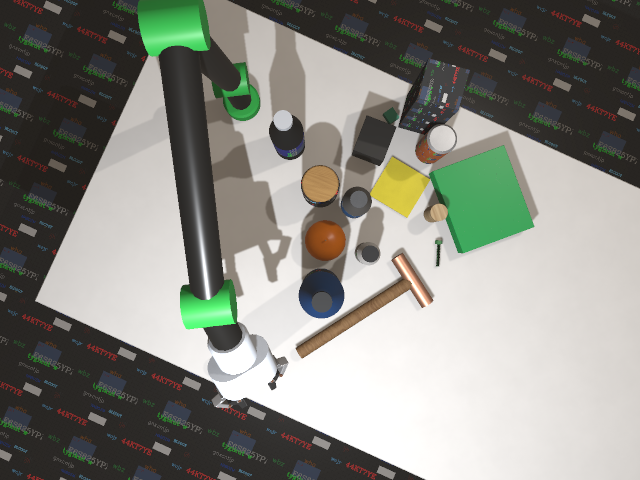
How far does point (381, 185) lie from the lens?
45.35 inches

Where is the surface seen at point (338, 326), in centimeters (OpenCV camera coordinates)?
(3.6, 16.6, 112.9)

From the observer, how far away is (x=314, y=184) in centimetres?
103.7

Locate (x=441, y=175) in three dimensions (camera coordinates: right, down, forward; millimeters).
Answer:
(230, -122, 1114)

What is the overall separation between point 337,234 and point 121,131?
0.475 metres

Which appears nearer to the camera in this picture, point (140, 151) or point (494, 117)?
point (140, 151)

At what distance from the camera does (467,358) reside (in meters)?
1.154

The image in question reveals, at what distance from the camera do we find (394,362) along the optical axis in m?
1.154

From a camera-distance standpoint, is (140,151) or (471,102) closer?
(140,151)

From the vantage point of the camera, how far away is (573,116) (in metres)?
1.942

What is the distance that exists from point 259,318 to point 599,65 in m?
1.500

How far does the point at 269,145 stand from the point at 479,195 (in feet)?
1.369

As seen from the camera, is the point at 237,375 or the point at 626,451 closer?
the point at 237,375

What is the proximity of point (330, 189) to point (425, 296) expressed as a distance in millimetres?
286

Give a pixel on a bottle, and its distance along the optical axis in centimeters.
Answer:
[287, 135], 97.9 centimeters

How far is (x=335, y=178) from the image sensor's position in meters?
1.037

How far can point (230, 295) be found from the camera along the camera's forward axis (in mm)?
689

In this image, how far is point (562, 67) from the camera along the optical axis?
6.378 ft
